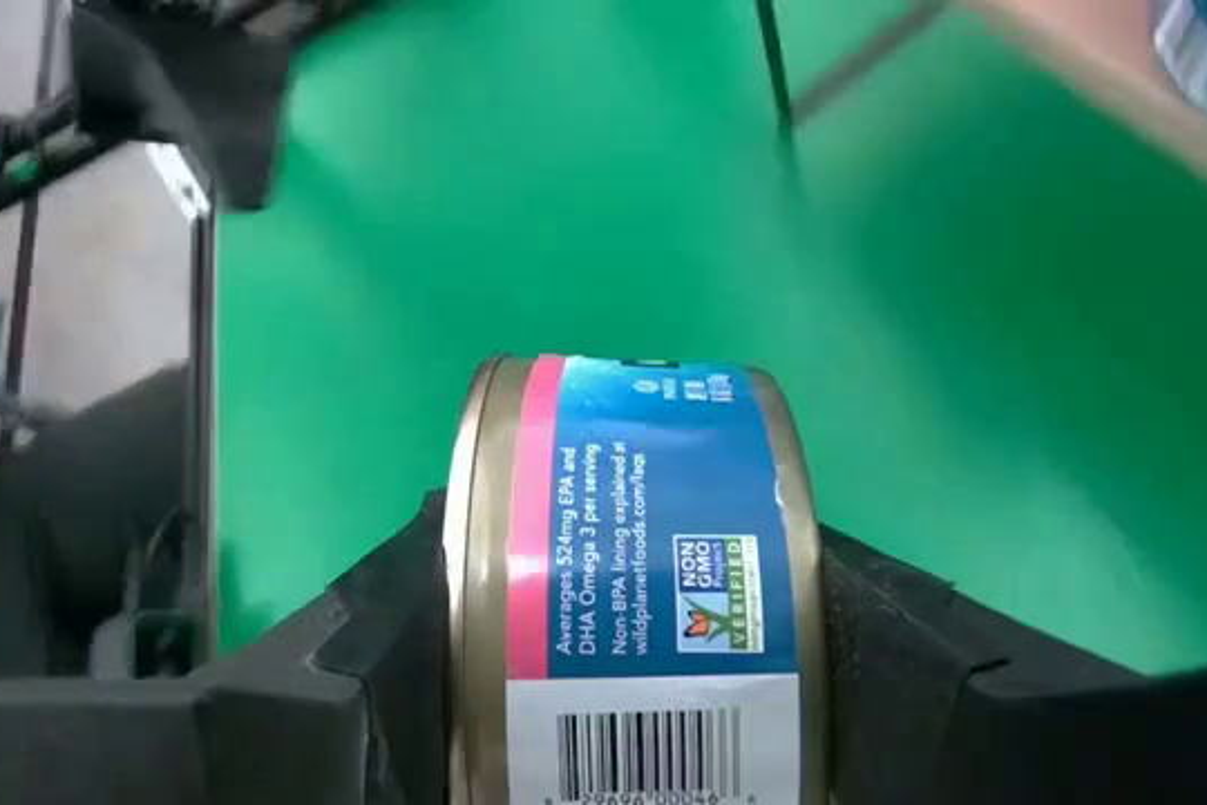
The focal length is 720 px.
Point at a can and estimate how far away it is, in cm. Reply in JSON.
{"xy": [635, 551], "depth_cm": 8.4}
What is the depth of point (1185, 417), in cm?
26.4
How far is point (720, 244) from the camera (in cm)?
36.2
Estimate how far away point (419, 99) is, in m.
0.48
